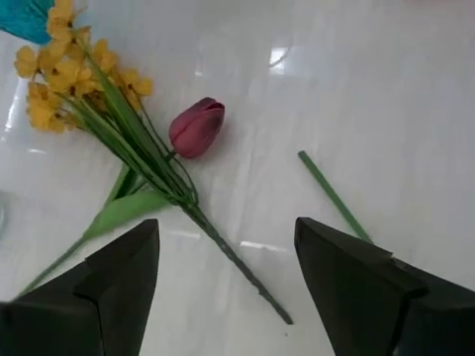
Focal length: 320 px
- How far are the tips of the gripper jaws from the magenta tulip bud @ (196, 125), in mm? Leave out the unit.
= 130
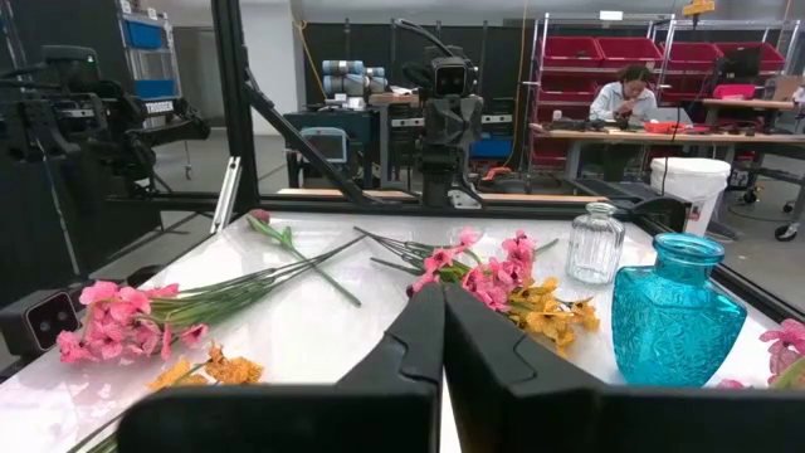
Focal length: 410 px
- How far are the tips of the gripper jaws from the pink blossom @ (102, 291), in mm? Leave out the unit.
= 360
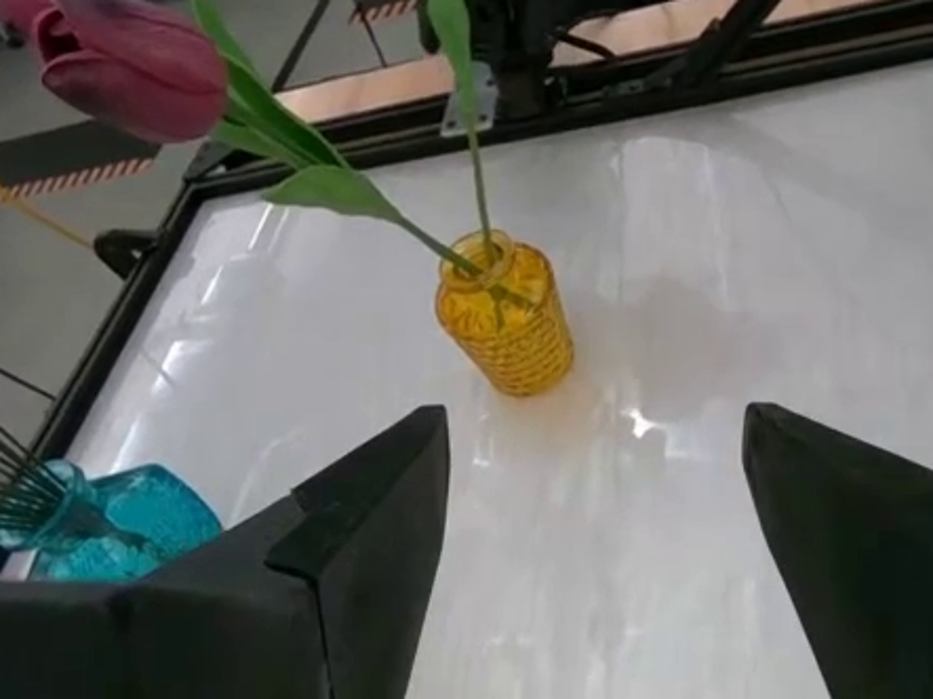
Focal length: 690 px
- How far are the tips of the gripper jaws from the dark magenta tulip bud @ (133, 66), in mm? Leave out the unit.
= 154
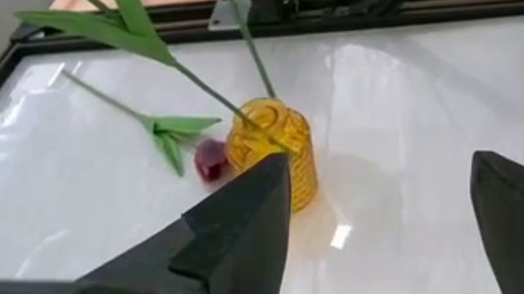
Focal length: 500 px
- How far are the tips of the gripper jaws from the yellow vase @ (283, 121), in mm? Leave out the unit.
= 311
